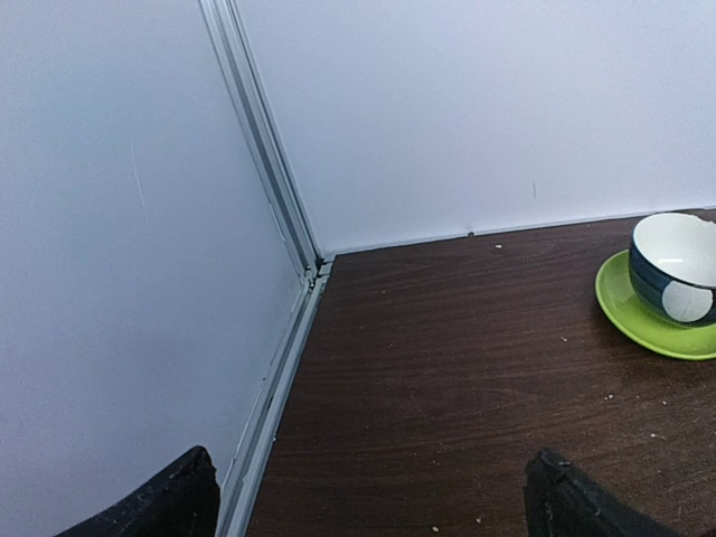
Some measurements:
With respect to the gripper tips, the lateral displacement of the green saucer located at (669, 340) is 23.8 cm right.
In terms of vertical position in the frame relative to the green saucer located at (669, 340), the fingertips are further down.
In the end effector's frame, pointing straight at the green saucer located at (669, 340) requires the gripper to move down.
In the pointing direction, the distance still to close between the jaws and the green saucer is 13.0 cm.
